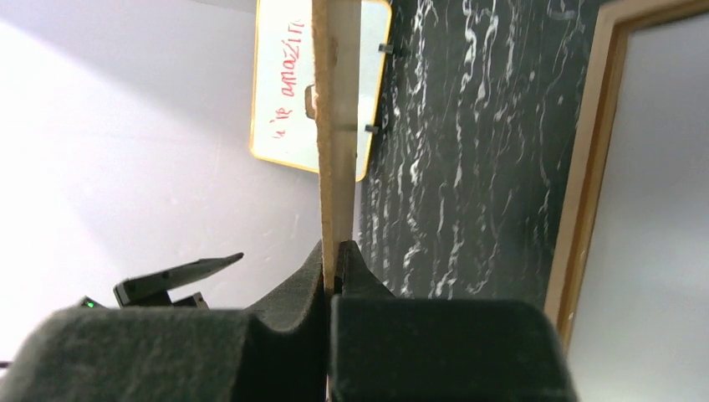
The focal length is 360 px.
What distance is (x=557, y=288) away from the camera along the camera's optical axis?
12.10 inches

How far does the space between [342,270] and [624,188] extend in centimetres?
27.3

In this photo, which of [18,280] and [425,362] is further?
[18,280]

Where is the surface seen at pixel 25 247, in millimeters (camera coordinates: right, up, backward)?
(-644, -83, -700)

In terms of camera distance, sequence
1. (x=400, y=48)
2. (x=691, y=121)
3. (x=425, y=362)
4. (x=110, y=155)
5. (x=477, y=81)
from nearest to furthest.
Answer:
(x=425, y=362), (x=691, y=121), (x=477, y=81), (x=400, y=48), (x=110, y=155)

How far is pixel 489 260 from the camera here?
0.42 m

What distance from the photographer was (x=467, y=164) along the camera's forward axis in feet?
1.52

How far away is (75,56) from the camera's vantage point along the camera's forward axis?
71.2 cm

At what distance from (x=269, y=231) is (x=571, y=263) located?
66.3 centimetres

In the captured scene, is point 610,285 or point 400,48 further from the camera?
point 400,48

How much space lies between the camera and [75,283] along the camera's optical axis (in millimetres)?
729

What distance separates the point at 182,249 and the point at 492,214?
657mm

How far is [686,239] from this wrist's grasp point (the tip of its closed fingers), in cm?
24.3

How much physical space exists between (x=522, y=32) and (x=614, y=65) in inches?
5.20

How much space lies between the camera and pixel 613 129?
11.24 inches

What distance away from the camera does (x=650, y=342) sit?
255mm

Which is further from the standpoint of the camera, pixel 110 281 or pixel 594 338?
pixel 110 281

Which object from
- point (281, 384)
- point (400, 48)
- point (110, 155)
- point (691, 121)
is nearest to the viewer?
point (281, 384)

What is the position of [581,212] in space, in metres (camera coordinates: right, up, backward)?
(0.185, -0.006, -0.293)

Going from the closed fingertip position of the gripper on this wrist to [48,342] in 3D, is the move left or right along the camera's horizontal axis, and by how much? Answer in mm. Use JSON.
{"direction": "left", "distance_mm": 19}

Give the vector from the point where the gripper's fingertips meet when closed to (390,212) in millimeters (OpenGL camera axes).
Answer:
(74, 3, -536)

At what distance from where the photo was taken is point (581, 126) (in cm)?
29.1

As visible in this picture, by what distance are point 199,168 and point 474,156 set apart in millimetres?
596

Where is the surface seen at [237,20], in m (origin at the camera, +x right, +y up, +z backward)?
(-0.262, 0.408, -0.798)

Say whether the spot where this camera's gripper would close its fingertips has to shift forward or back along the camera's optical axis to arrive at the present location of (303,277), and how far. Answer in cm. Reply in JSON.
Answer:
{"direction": "back", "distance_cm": 5.0}

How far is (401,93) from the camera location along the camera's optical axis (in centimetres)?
65.5

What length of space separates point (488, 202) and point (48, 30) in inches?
34.12
